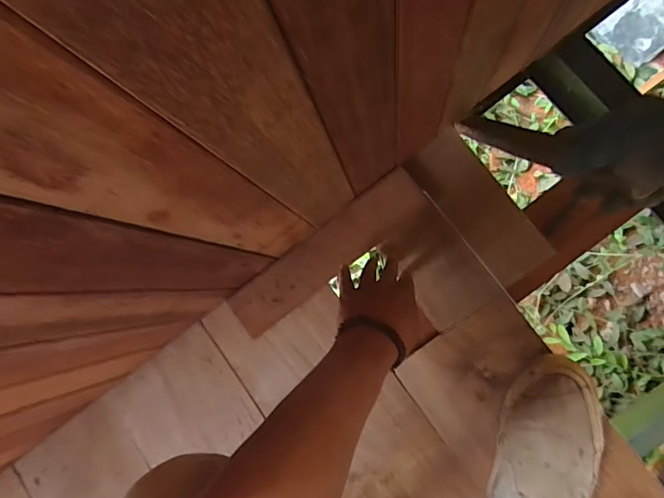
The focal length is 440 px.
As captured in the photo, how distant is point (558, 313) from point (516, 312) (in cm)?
104.8

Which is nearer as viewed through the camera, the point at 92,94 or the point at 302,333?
the point at 92,94

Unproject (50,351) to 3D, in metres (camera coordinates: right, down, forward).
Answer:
(-0.217, 0.079, 0.339)

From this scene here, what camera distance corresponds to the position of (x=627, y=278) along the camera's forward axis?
141.3 centimetres

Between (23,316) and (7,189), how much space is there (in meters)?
0.128

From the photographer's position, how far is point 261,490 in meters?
0.265

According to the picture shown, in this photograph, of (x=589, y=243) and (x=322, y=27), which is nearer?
(x=322, y=27)

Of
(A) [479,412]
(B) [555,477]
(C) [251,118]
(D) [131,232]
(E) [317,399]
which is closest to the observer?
(C) [251,118]

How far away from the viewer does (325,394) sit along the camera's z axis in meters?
0.339

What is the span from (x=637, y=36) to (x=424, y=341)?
1502mm

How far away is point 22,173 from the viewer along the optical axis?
6.69 inches

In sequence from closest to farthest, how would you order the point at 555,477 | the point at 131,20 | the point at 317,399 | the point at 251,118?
the point at 131,20, the point at 251,118, the point at 317,399, the point at 555,477

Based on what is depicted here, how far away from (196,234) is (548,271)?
17.41 inches

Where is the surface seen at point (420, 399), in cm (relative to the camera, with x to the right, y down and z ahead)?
(11.1, 18.9, 55.1)

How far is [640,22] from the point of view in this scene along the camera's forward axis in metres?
1.405

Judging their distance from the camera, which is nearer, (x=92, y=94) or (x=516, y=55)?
(x=92, y=94)

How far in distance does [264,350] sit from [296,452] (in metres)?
0.309

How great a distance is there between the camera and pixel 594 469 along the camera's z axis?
1.595 ft

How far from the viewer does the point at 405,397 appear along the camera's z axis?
0.554 meters

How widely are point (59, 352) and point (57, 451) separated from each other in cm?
38.2

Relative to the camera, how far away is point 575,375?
49.6 cm

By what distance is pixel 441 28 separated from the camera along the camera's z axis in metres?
0.298

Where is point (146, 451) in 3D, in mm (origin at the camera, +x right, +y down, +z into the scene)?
(-252, 275, 598)
